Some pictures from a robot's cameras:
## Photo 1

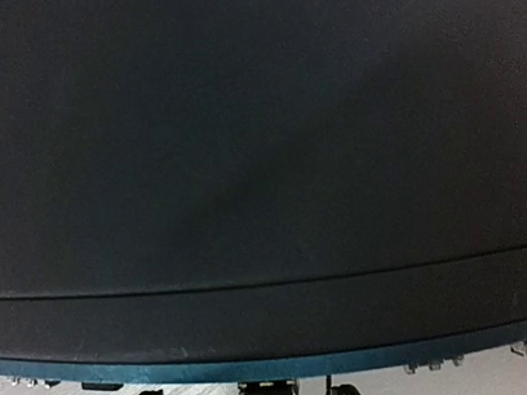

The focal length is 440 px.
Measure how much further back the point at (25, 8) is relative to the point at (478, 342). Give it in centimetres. Around 3 centimeters
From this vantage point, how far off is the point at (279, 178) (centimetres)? Around 9 centimeters
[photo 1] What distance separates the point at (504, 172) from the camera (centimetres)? Around 9 centimeters
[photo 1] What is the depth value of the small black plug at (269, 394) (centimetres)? Around 10 centimeters
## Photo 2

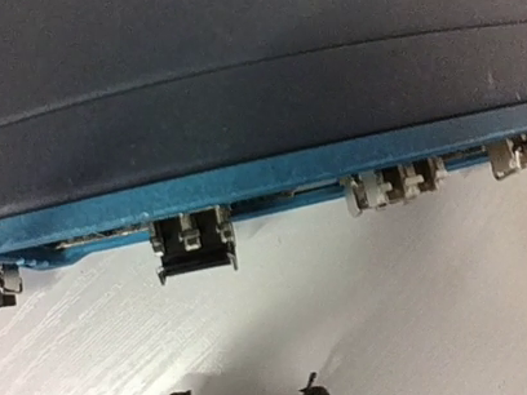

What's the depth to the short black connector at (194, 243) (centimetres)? Around 7 centimeters
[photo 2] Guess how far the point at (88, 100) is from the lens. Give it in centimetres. Around 7 centimeters
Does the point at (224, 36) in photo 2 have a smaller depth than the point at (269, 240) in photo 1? Yes
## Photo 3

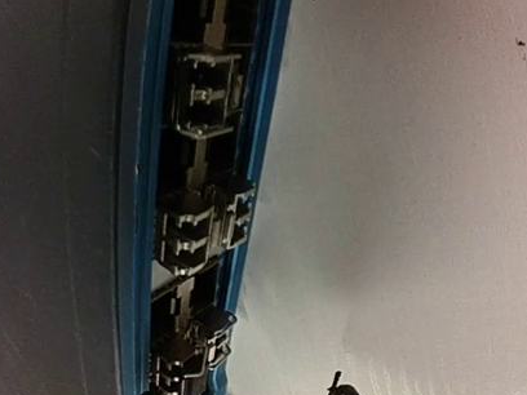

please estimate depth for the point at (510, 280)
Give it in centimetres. Around 8 centimeters
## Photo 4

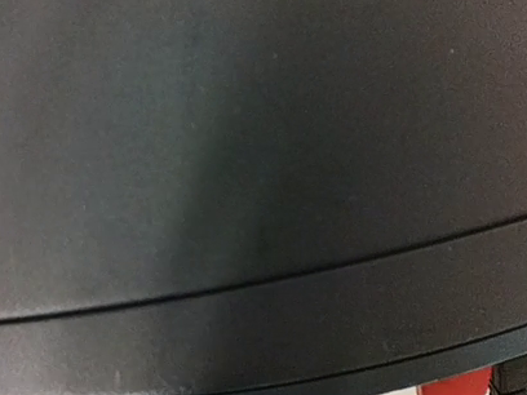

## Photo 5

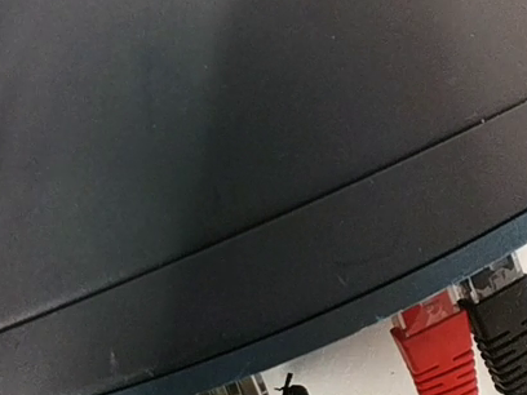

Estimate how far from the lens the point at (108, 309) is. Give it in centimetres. Around 7 centimeters
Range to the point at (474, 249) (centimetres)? Around 7 centimeters
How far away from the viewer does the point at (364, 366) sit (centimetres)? Around 11 centimeters
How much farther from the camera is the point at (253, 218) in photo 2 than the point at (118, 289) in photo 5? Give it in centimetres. 4 centimeters
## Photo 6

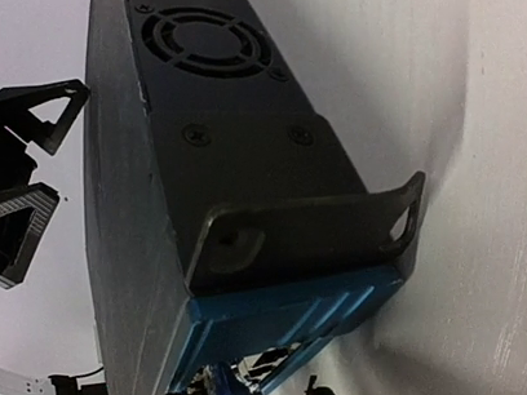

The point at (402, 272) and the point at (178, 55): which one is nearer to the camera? The point at (402, 272)
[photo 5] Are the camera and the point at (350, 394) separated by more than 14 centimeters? No
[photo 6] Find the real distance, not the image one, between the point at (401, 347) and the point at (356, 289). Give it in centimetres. Around 2 centimeters
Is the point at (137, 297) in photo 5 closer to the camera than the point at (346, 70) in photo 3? Yes
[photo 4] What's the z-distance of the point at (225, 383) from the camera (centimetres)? Around 6 centimeters
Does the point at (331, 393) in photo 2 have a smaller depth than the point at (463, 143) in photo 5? No
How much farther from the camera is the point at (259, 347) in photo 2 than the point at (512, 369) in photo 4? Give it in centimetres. 4 centimeters
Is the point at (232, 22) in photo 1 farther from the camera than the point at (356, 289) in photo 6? Yes
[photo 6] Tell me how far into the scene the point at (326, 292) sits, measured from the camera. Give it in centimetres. Around 8 centimeters
